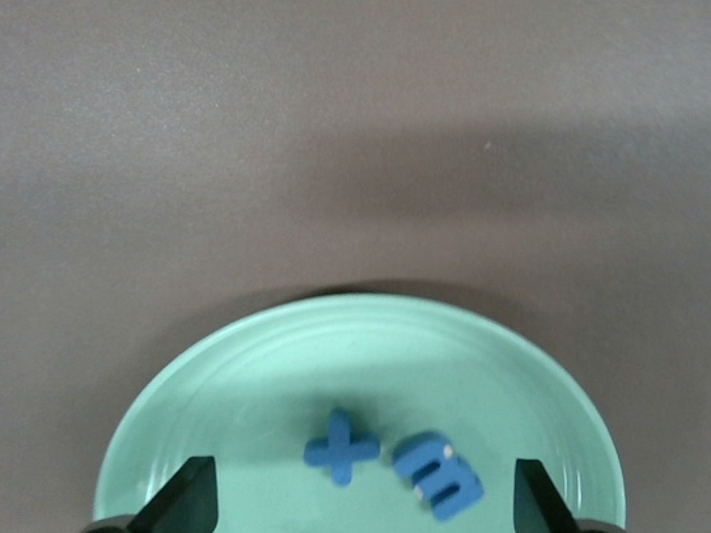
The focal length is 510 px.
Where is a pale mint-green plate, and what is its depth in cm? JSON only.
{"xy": [411, 367], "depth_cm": 19.8}
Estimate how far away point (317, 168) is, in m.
0.181
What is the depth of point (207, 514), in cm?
14.4
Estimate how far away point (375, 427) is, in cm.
20.5
